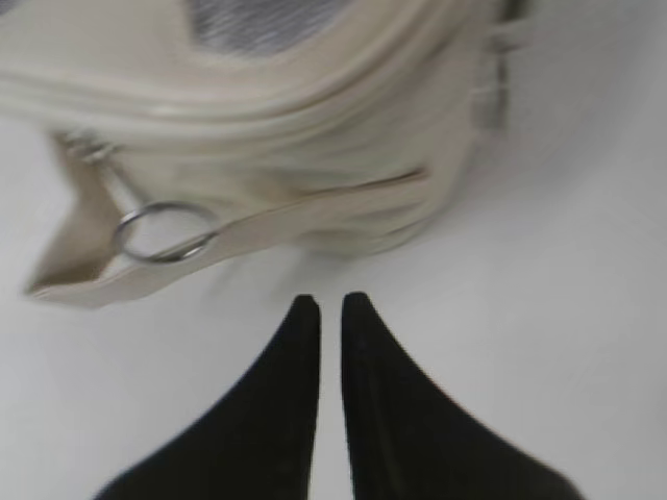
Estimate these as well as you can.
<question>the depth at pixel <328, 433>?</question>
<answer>215 millimetres</answer>
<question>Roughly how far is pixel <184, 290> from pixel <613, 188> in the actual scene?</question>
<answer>199 millimetres</answer>
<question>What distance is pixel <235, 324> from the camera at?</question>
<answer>237 millimetres</answer>
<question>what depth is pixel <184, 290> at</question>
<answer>246 millimetres</answer>
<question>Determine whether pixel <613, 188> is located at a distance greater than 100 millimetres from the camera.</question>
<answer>yes</answer>
